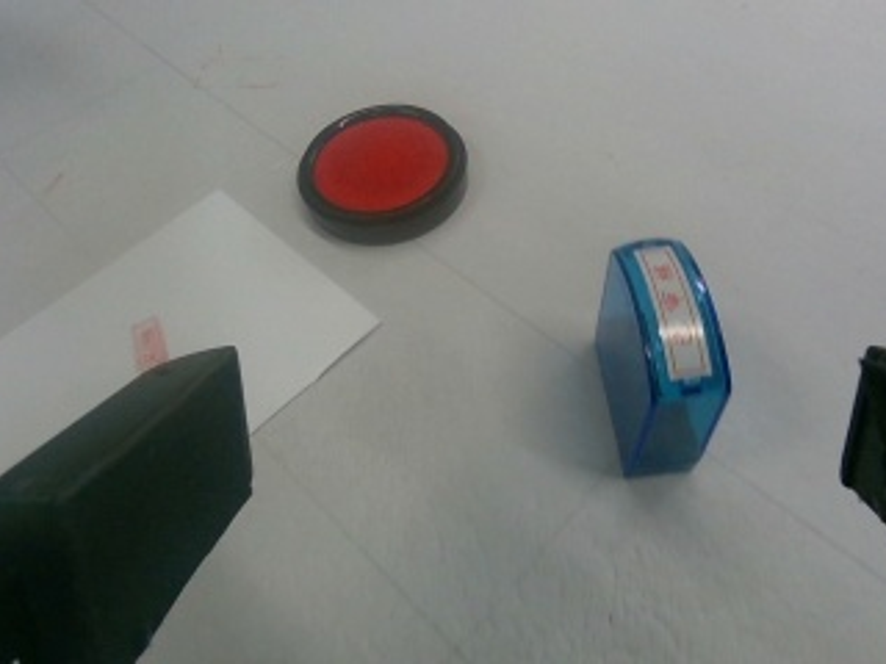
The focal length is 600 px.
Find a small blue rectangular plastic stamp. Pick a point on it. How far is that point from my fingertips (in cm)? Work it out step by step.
Where the fingertips would meet: at (536, 377), depth: about 11.2 cm
Small blue rectangular plastic stamp: at (660, 336), depth: about 14.2 cm
Ahead = object depth - fingertip depth = 14.2 - 11.2 = 3.0 cm
Right of the fingertips: about 3.2 cm
Down from the fingertips: about -0.7 cm
Distance = sqrt(ahead^2 + right^2 + down^2) = sqrt(3.0^2 + 3.2^2 + (-0.7)^2) = 4.4 cm
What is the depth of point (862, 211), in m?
0.231
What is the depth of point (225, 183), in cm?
26.0
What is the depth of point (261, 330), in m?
0.218
